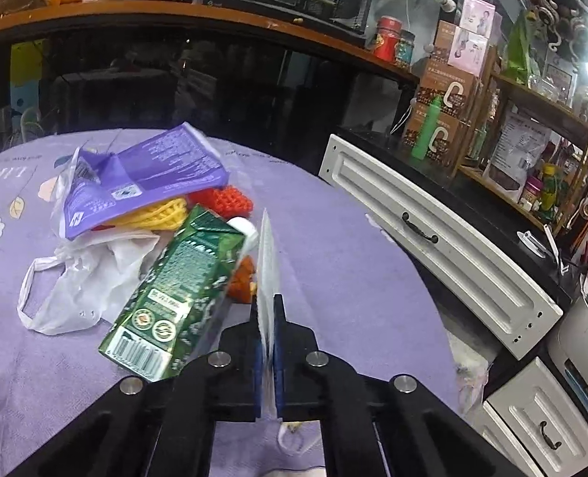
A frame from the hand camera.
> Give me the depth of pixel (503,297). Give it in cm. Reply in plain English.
Measured from the camera, pixel (503,297) is 46.2 centimetres away.
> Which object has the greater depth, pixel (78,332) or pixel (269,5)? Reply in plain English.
Between pixel (269,5) and pixel (78,332), the one that lies farther from the camera is pixel (269,5).
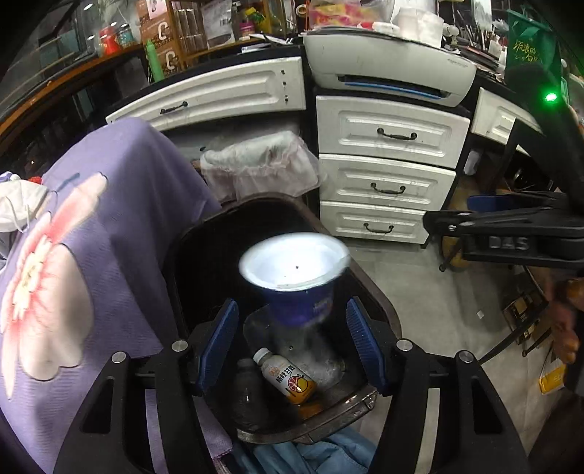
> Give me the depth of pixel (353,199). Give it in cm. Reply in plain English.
Measured from the camera, pixel (353,199) is 69.3 centimetres away.
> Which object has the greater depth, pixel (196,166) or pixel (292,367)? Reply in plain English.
Between pixel (292,367) and pixel (196,166), the one that lies farther from the camera is pixel (196,166).
